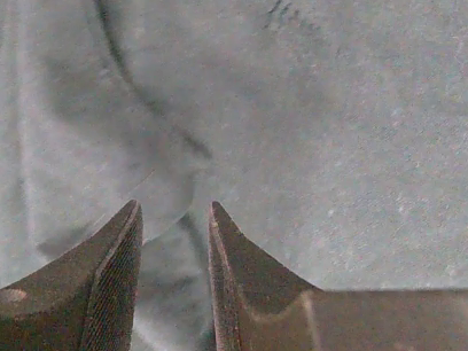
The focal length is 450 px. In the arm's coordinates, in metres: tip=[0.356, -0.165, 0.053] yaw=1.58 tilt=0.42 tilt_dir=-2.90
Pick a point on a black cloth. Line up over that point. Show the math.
Black cloth: at (164, 161)
Going straight down, the gripper lands at: (185, 155)
Error right in the image ≈ -0.009 m
Error up in the image ≈ -0.003 m
Image right, in the arm's axes = (cos(yaw), sin(yaw)) = (cos(1.58), sin(1.58)) = (-0.009, 1.000)
Image up, in the arm's axes = (-sin(yaw), cos(yaw)) = (-1.000, -0.009)
Move = error right × image right + error up × image up = -0.009 × (-0.009, 1.000) + (-0.003) × (-1.000, -0.009) = (0.003, -0.009) m
New position = tip + move = (0.356, -0.165) + (0.003, -0.009) = (0.359, -0.174) m
Length of the move = √(0.003² + (-0.009)²) = 0.009 m
Lined up already (within 0.02 m)? 0.009 < 0.02, so yes
